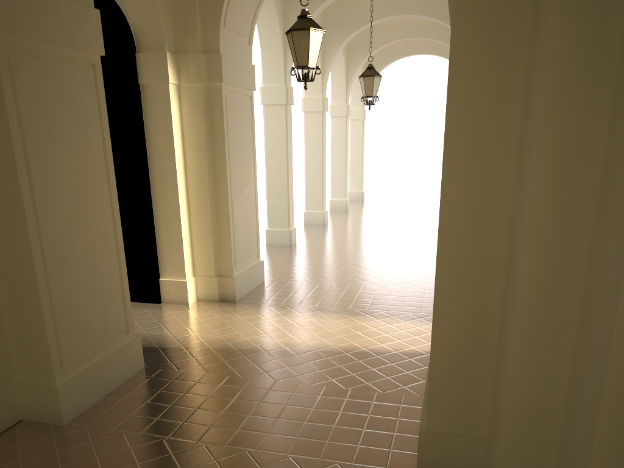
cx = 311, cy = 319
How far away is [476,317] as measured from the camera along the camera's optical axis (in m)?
4.02

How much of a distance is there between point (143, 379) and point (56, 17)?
12.5 feet

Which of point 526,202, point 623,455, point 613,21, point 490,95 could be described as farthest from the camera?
point 490,95

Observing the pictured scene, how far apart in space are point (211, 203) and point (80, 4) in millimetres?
4050

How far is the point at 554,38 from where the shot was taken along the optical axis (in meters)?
2.51

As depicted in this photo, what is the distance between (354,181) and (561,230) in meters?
22.8

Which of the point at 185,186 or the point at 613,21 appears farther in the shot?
the point at 185,186

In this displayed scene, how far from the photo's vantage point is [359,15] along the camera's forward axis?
1576 centimetres

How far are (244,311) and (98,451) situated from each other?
432 cm

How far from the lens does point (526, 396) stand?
308 centimetres

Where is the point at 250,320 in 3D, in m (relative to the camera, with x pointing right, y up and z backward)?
(-0.98, -0.03, -8.46)

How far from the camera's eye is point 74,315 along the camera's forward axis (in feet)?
18.0

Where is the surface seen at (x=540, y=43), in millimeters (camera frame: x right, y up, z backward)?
(1210, 1461, -2829)

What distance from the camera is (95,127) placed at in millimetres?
5593

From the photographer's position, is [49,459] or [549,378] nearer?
[549,378]

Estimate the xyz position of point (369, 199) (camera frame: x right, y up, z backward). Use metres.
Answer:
(2.74, 5.69, -25.40)

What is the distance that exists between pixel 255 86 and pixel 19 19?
18.4 feet

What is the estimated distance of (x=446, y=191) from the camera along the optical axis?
3.80 m

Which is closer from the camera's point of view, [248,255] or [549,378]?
[549,378]

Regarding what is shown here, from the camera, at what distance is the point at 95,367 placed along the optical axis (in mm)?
5800

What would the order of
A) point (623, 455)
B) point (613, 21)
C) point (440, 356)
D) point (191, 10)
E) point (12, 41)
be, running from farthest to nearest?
point (191, 10) > point (12, 41) > point (440, 356) > point (613, 21) > point (623, 455)

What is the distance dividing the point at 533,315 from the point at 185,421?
146 inches

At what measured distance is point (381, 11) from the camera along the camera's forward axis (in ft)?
51.1
